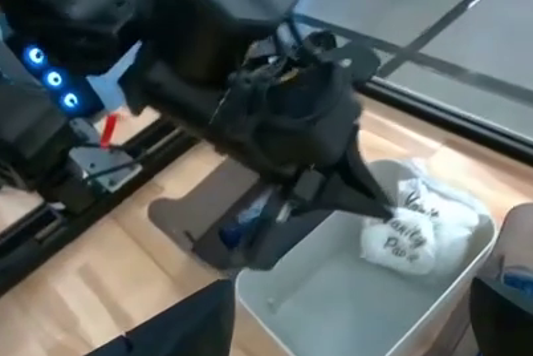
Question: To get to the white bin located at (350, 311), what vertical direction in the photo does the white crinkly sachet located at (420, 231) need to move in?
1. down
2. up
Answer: 1

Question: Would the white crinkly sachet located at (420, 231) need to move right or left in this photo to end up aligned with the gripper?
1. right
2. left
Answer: 2

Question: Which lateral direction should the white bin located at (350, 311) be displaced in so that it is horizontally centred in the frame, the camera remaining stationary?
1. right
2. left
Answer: 2

